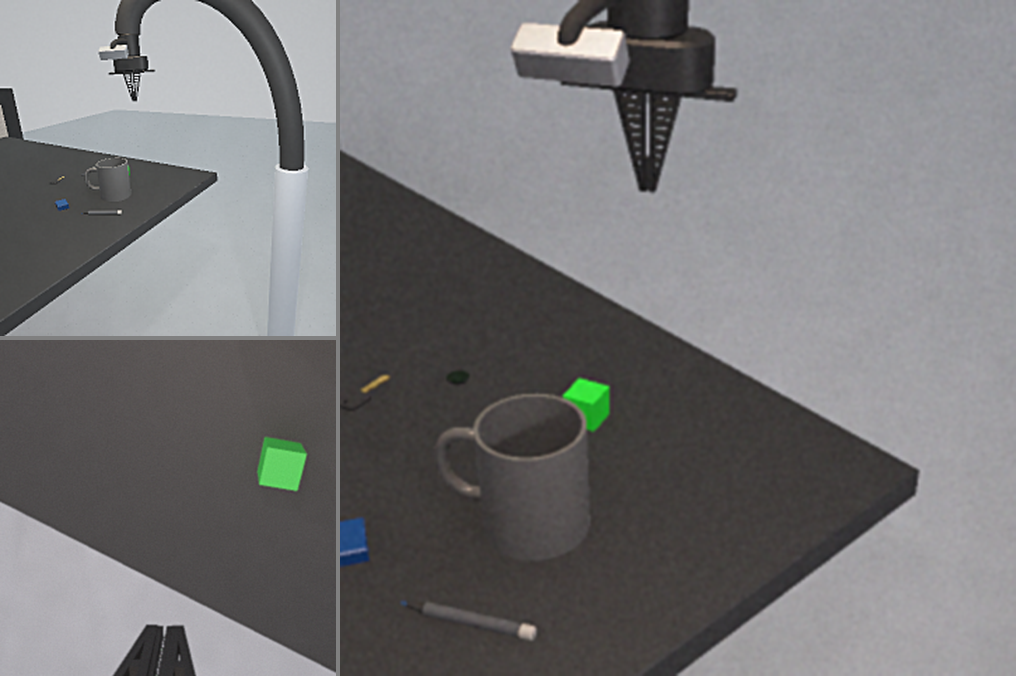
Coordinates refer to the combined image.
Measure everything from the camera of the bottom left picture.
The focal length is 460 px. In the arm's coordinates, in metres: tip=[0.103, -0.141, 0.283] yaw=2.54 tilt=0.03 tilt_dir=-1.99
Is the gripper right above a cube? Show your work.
Cube: pixel (281, 463)
Where the gripper would land: (203, 439)
Offset right in the picture ≈ 0.058 m
Offset up in the picture ≈ -0.009 m
Picture right, in the arm's axes = (cos(yaw), sin(yaw)) = (cos(2.54), sin(2.54)) = (-0.824, 0.566)
Picture up, in the arm's axes = (-sin(yaw), cos(yaw)) = (-0.566, -0.824)
Move = offset right × picture right + offset up × picture up = 0.058 × (-0.824, 0.566) + (-0.009) × (-0.566, -0.824) = (-0.043, 0.040) m
Goal = tip + move = (0.103, -0.141) + (-0.043, 0.040) = (0.060, -0.101) m
Length of the move = √((-0.043)² + 0.040²) = 0.059 m
Lined up (within 0.02 m)? 0.059 ≥ 0.02, so no
